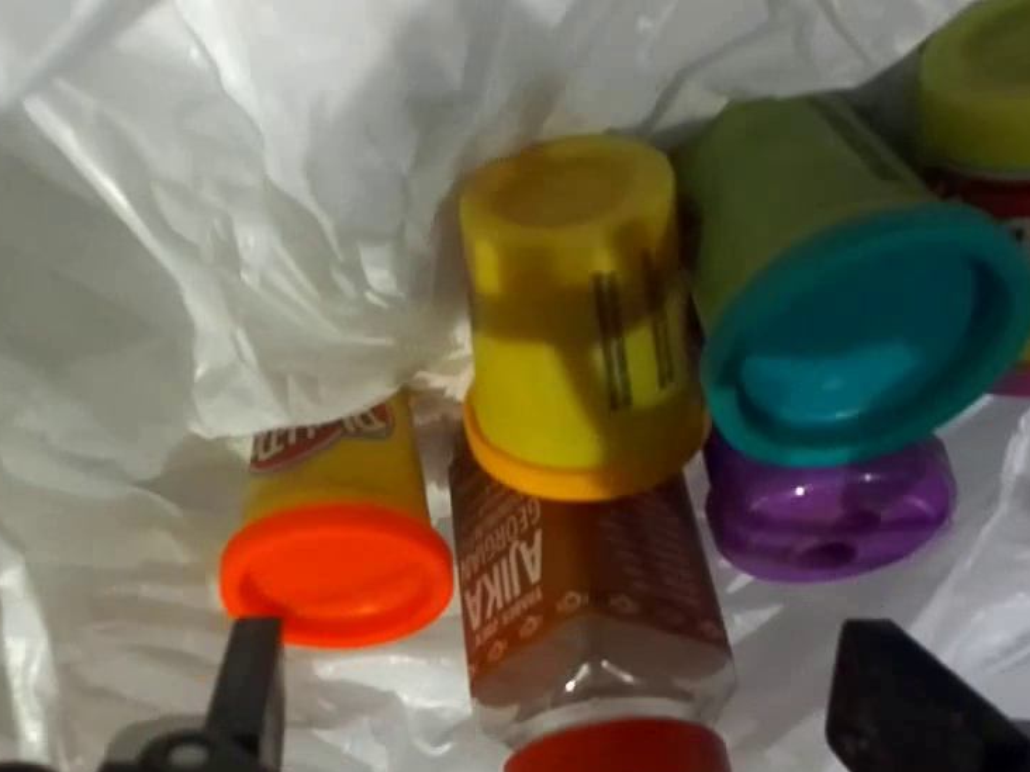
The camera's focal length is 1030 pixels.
If this photo were mirrored side-to-side, on which side of centre would the teal-lidded cup at <870, 331> be: right or left? left
If the robot exchanged the positions of the orange-lidded cup at <349, 563> and the teal-lidded cup at <870, 331>, would the orange-lidded cup at <349, 563> appear on the right or left of the teal-lidded cup at <870, 331>? right
If the image is cropped to the columns between its right edge and the red-capped spice bottle at <595, 619>'s center, is the orange-lidded cup at <349, 563>'s center inside the crop? no
